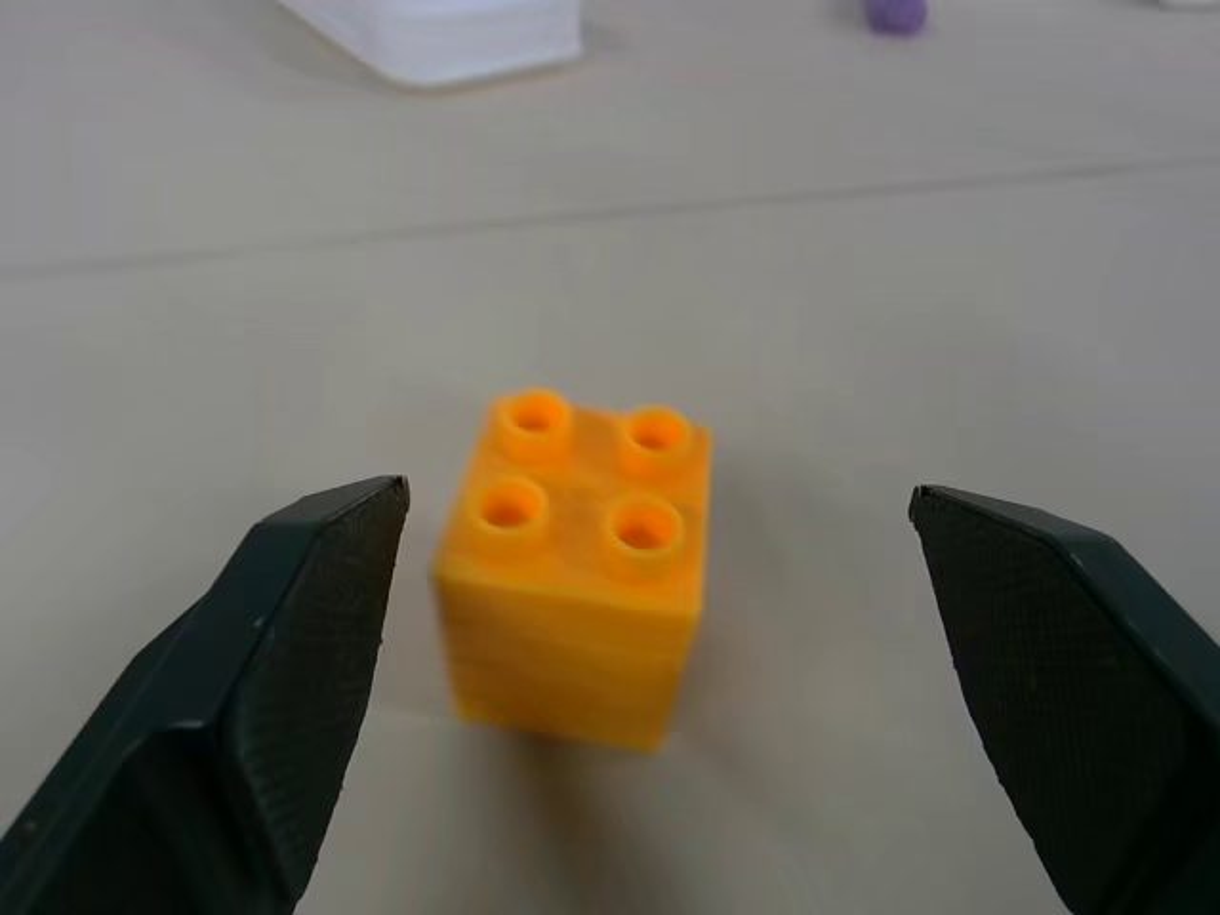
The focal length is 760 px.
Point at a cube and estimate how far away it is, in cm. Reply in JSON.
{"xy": [574, 563], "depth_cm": 9.5}
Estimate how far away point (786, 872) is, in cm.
9.8
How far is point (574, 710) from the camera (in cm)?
10.8
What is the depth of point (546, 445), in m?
0.105
